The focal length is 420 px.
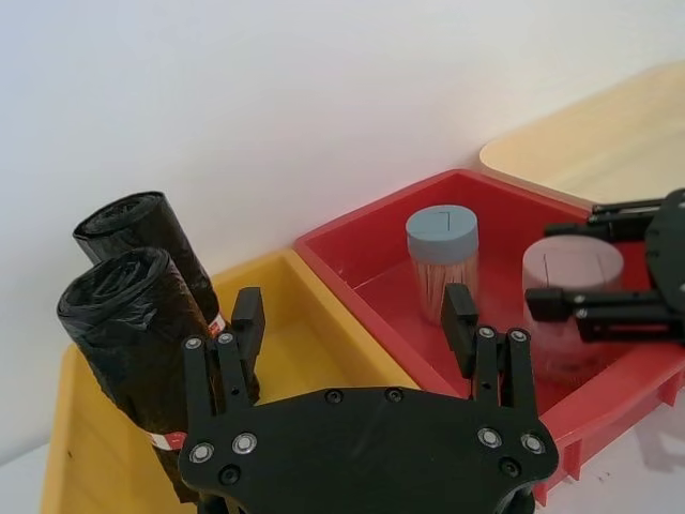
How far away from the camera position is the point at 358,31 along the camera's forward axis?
33.1 cm

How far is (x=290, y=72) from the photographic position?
12.42 inches

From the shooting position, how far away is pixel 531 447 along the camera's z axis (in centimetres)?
9.7

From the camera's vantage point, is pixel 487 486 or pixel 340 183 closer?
pixel 487 486

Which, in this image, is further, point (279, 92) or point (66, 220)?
point (279, 92)

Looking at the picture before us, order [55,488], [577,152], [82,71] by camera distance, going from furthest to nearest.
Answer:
[577,152]
[82,71]
[55,488]

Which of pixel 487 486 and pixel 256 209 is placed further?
pixel 256 209

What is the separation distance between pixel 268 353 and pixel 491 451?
0.278 m

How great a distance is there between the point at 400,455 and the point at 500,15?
16.78 inches

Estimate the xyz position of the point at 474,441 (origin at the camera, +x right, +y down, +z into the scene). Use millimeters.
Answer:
(31, 43, 99)

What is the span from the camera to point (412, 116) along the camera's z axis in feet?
1.261

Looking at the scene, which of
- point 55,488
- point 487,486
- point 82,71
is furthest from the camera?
point 82,71

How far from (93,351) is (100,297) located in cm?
2.1

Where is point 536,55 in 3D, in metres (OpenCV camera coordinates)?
(0.203, -0.212, 0.434)

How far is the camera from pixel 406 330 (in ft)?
1.134

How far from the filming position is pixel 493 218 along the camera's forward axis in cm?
39.0

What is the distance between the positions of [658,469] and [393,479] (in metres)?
0.218

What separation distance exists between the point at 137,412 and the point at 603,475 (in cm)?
23.8

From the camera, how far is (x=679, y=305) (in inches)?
6.09

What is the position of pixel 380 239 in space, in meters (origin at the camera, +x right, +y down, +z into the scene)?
(0.037, -0.018, 0.401)

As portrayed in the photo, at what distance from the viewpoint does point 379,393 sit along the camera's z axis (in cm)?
11.2

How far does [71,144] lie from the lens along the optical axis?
0.851ft

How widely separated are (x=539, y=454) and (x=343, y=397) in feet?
0.158
